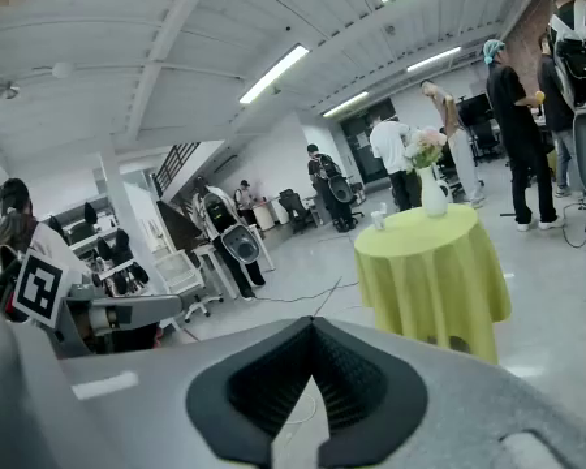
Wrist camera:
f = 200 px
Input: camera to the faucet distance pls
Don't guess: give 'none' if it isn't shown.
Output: none
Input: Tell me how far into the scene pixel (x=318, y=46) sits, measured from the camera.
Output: 2.17 m
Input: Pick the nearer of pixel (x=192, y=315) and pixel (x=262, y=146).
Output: pixel (x=192, y=315)
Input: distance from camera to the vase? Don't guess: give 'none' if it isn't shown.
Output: 0.65 m
